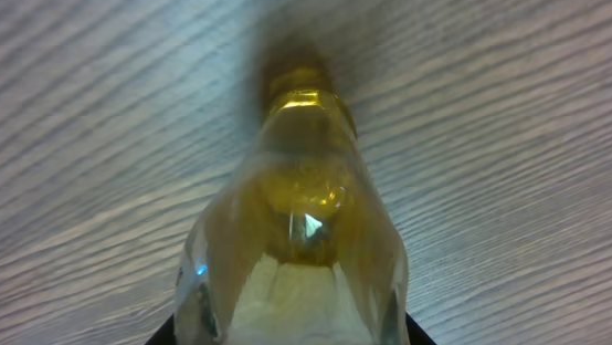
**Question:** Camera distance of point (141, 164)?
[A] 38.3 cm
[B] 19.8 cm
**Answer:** B

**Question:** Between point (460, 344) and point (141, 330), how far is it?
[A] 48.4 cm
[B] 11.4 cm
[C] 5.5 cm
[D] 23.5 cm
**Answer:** D

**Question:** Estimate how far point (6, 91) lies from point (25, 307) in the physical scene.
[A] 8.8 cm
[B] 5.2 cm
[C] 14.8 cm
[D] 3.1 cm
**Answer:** C

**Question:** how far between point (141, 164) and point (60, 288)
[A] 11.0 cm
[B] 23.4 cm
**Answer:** A

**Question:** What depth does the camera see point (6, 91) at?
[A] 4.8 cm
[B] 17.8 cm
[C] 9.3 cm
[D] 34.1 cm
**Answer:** B

